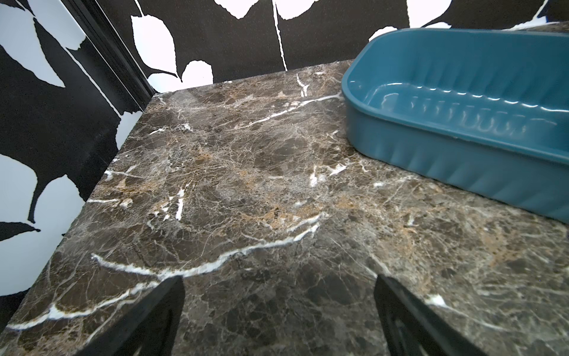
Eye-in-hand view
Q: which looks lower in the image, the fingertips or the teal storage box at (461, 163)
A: The fingertips are lower in the image.
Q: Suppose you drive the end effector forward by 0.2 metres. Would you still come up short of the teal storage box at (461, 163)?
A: no
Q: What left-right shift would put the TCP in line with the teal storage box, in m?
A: 0.14 metres to the right.
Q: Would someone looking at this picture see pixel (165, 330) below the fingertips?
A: Yes.
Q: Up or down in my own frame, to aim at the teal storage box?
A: Go up.
